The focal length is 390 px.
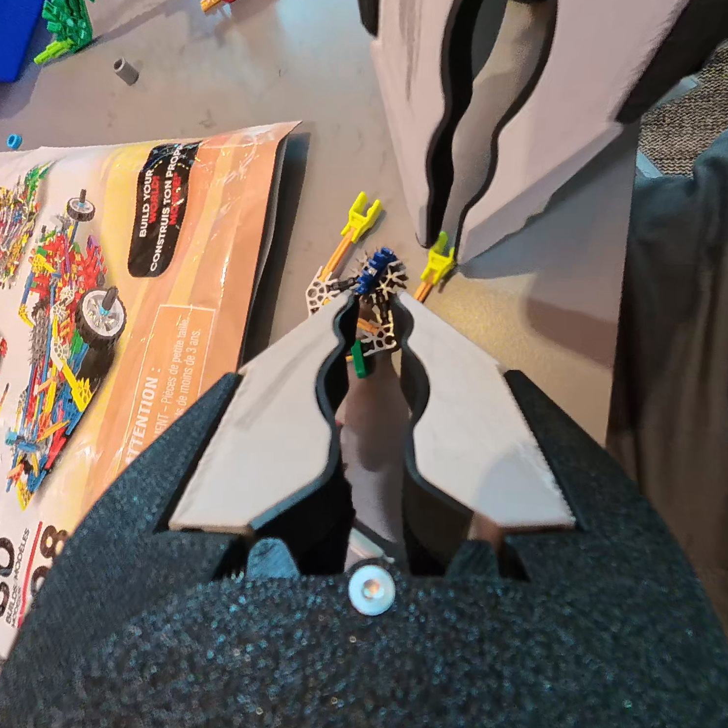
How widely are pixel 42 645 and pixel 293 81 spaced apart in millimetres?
217

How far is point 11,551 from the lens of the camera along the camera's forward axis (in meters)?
0.19

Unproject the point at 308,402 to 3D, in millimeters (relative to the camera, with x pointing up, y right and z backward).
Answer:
(-8, -12, -87)

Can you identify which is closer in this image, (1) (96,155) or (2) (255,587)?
(2) (255,587)

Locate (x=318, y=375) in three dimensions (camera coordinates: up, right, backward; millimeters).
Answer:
(-2, -10, -94)

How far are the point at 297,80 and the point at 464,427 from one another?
0.626ft

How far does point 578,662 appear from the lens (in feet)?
0.15

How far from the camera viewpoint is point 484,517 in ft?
0.21

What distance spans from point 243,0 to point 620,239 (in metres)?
0.23

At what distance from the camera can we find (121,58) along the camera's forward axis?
8.59 inches

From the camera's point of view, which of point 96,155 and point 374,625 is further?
point 96,155

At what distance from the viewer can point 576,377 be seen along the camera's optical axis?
12.8cm

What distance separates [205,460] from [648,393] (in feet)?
0.74

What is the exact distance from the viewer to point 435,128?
101mm

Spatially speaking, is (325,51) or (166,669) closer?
(166,669)

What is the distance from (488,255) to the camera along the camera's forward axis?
14.3 cm

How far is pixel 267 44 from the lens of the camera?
0.637 ft
